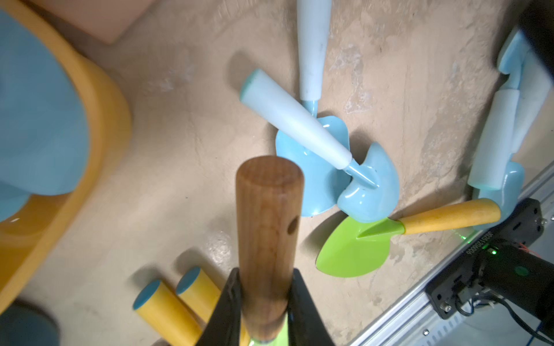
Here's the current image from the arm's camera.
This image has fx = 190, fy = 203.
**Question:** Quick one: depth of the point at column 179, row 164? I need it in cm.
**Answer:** 15 cm.

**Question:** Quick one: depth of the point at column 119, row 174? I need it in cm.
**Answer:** 14 cm.

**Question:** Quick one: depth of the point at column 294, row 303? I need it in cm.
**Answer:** 7 cm.

